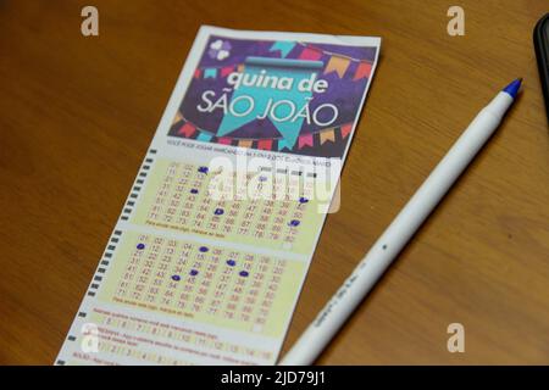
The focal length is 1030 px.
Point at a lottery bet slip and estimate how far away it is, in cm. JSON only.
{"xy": [226, 202], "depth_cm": 36.6}
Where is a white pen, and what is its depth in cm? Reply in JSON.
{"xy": [399, 230], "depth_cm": 34.3}
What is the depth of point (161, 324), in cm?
34.6
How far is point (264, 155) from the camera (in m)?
0.373
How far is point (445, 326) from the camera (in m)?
0.331
